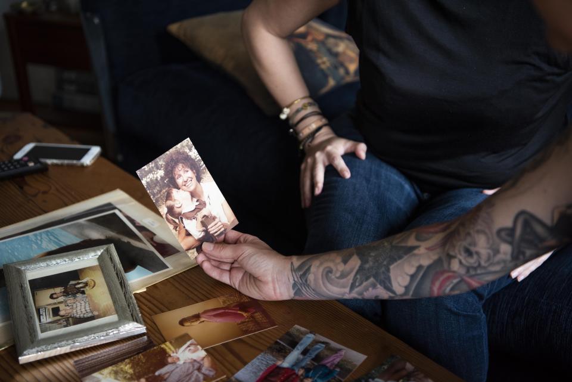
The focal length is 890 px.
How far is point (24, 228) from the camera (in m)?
1.152
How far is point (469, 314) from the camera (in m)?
1.083
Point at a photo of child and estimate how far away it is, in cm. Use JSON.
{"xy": [215, 319], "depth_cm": 100.7}
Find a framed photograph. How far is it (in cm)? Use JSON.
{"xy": [70, 302], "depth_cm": 99.4}
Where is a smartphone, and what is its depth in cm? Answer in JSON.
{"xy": [60, 153], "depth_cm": 137.6}
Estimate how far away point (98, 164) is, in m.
1.361
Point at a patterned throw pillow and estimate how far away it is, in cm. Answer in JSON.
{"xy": [306, 44], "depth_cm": 178.8}
